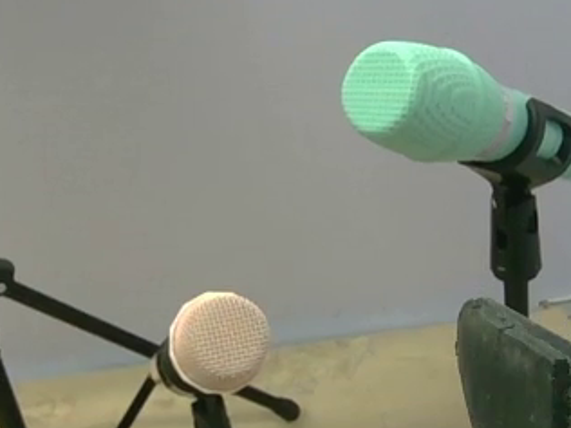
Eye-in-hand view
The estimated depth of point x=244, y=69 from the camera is 29 inches.
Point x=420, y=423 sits 26 inches from the camera.
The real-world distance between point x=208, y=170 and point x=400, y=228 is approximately 8 inches.
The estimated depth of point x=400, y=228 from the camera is 32 inches.
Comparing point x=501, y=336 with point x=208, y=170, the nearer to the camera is point x=501, y=336.
